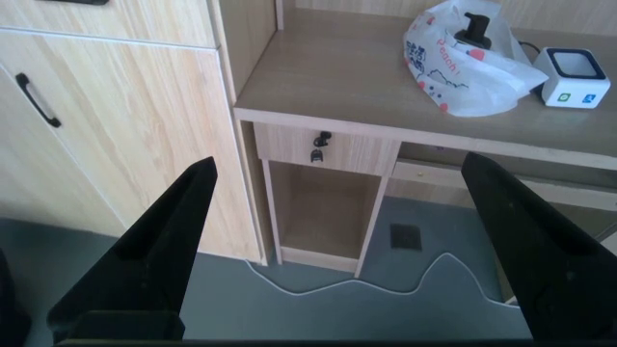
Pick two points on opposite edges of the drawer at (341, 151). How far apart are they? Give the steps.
Real size ≈ 26.4 cm
Endpoints: (256, 139), (396, 159)
Apparent size = √((396 − 256)² + (159 − 139)²) = 141 px
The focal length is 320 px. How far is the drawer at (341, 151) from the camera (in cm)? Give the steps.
Distance = focal length × real size / apparent size = 320 × 26.4 / 141 = 59.9 cm
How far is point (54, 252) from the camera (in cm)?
100.3
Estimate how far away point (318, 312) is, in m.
0.93
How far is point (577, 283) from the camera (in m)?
0.07
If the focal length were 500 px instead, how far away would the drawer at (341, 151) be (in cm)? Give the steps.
Distance = focal length × real size / apparent size = 500 × 26.4 / 141 = 93.6 cm
